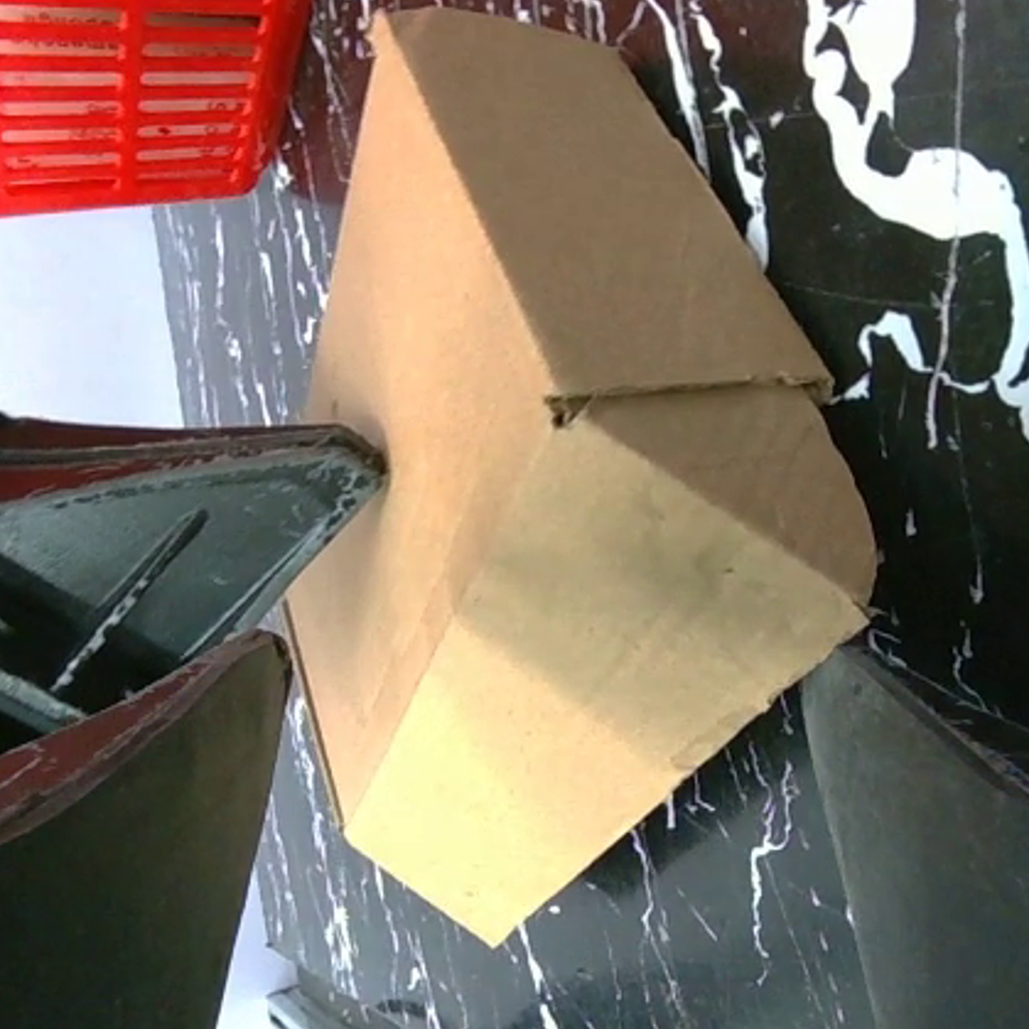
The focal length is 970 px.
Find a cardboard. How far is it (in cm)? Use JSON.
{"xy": [615, 541], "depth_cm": 13.6}
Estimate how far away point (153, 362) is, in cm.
82.0
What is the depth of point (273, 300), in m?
0.474
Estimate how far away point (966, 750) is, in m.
0.096
